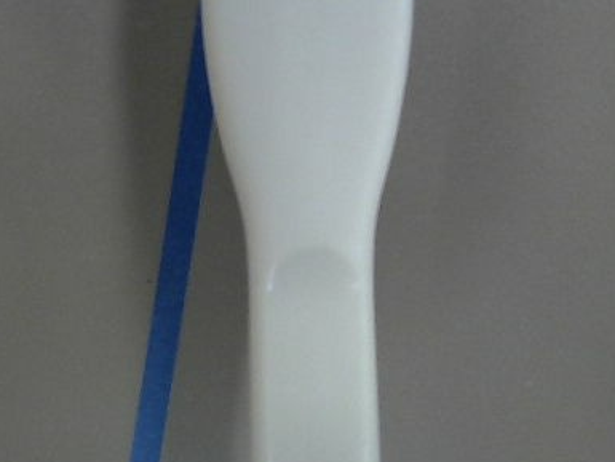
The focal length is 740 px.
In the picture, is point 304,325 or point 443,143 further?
point 443,143

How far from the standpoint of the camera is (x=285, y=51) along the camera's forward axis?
0.137 metres

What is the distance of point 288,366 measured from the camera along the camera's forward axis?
5.41 inches

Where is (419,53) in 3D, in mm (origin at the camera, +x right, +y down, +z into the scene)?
(36, -57, 240)

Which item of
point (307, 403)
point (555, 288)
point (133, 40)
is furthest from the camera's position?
point (555, 288)

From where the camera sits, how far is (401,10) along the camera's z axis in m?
0.142

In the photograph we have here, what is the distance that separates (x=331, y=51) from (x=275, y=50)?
0.010 m

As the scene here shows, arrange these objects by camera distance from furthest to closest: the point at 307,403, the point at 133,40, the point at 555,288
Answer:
1. the point at 555,288
2. the point at 133,40
3. the point at 307,403

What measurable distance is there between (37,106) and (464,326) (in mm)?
158

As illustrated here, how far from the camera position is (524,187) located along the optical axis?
0.816 ft

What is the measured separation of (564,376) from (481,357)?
29 mm

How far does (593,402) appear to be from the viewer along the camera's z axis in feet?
0.855

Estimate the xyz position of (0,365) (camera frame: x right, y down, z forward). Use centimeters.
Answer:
(-10.3, 4.5, 24.1)

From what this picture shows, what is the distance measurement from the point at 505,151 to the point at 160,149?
11.2 cm

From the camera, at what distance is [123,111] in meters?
0.234

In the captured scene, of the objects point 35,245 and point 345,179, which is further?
point 35,245

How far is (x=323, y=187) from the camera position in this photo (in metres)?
0.138

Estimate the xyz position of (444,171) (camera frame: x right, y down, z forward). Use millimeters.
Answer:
(45, -19, 246)

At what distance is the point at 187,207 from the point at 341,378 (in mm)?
117

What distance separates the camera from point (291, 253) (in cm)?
13.8

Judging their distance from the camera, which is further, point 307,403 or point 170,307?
point 170,307

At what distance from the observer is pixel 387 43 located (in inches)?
5.53

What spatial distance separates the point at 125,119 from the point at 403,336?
0.117 m
